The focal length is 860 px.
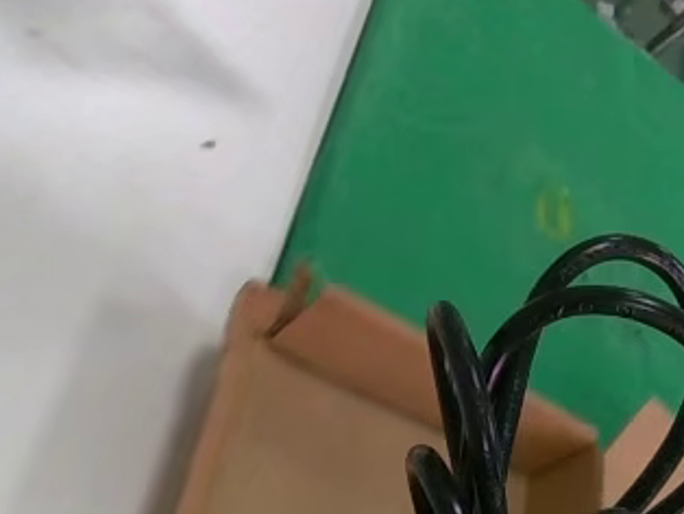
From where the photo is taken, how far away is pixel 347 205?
0.492m

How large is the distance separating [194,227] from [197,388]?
8.7cm

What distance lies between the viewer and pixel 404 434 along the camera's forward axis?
42.9cm

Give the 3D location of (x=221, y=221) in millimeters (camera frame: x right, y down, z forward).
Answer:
(-61, -18, 448)

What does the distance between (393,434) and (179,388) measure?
0.109m

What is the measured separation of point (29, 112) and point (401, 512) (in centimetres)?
25.9

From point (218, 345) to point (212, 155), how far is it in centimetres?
11.3

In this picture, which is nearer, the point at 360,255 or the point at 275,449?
the point at 275,449

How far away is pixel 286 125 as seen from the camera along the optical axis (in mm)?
510

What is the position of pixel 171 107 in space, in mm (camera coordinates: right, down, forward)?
(-89, -78, 469)

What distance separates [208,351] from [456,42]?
0.347 m

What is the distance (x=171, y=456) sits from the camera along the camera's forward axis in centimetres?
36.8

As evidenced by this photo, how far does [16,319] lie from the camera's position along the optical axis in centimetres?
36.5

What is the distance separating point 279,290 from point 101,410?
3.52 inches

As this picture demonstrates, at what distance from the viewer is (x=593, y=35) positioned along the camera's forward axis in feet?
2.548

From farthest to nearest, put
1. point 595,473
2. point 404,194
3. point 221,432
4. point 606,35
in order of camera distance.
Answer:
point 606,35
point 404,194
point 595,473
point 221,432

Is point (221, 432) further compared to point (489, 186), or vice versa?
point (489, 186)

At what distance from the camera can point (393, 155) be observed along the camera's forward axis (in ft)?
1.765

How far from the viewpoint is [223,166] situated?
18.39 inches

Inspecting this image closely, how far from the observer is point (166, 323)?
400 mm

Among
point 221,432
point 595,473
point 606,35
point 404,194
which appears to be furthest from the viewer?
point 606,35

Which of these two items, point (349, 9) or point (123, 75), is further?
point (349, 9)

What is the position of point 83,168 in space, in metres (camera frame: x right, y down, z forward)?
(-0.121, -0.041, 0.421)
